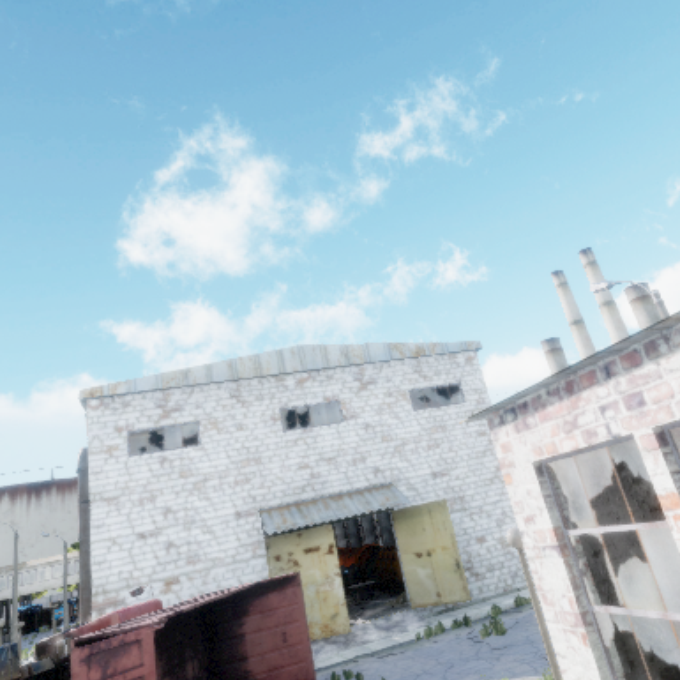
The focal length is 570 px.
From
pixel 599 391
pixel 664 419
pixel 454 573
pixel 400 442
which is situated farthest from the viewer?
pixel 400 442

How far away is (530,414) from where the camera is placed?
6775 millimetres

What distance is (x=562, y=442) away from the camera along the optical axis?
20.6ft

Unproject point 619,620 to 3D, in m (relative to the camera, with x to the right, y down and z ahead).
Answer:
(3.30, 3.28, 6.95)

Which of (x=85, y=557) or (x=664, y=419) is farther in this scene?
(x=85, y=557)

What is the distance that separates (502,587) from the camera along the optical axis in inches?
1020

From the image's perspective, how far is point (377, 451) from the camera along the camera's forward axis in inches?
1046

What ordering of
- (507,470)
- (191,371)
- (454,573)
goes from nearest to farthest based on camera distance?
(507,470)
(454,573)
(191,371)

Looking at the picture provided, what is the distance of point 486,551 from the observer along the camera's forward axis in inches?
1034

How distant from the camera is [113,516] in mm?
23060

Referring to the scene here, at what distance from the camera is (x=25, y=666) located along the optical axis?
15959mm

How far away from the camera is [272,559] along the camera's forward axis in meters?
23.9

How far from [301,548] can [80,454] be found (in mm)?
13010

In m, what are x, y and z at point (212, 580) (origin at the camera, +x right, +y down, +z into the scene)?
(-4.92, 9.26, 23.18)

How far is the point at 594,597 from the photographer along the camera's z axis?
6503mm

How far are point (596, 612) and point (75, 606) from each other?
94.4 m

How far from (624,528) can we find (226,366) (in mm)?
21612

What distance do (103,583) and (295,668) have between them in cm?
949

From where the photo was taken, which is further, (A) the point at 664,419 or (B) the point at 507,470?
(B) the point at 507,470

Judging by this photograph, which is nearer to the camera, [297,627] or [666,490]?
[666,490]

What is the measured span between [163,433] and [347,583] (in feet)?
45.2

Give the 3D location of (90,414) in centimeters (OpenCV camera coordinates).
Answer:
(-1028, 300, 2407)

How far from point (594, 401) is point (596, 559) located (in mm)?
2543
